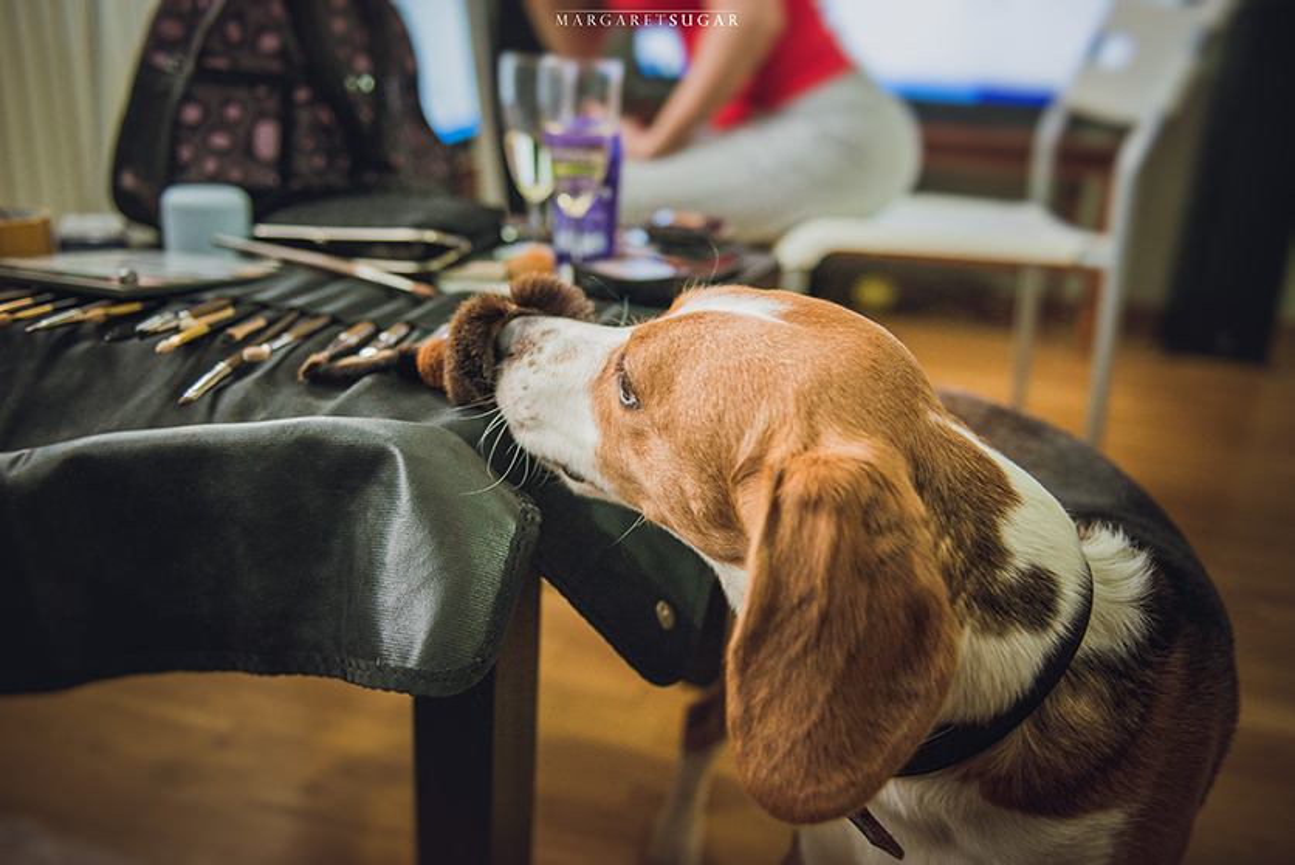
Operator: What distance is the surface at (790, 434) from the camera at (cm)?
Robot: 66.2
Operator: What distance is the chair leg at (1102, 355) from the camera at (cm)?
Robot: 152.3
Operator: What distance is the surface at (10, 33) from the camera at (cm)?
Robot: 131.7
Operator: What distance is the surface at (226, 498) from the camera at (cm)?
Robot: 68.5
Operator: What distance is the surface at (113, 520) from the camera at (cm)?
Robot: 69.6
